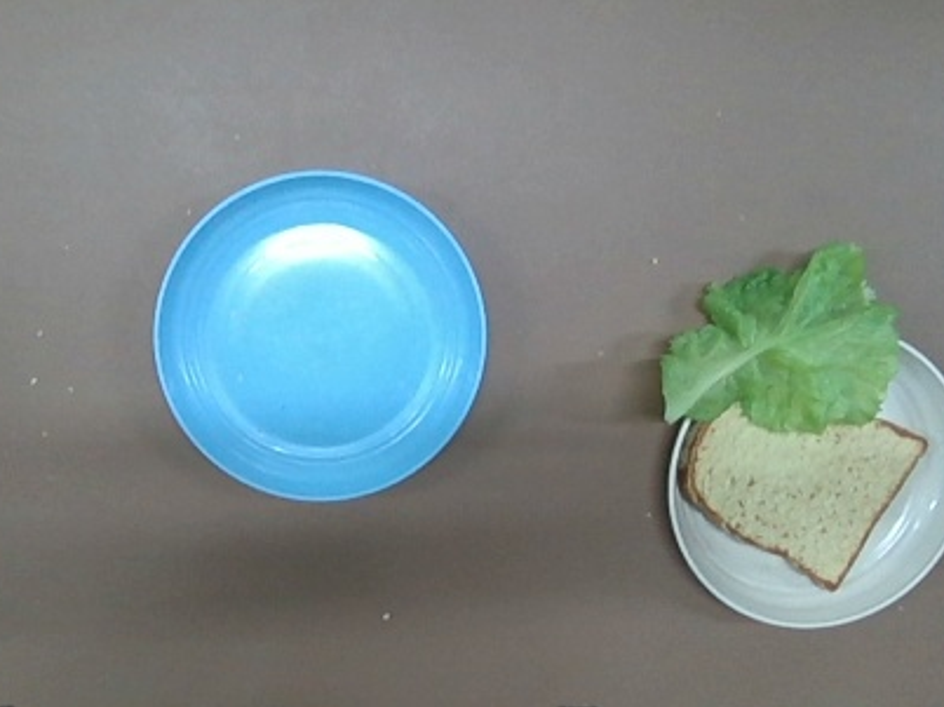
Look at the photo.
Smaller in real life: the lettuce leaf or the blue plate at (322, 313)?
the lettuce leaf
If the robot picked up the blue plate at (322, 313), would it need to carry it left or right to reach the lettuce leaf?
right
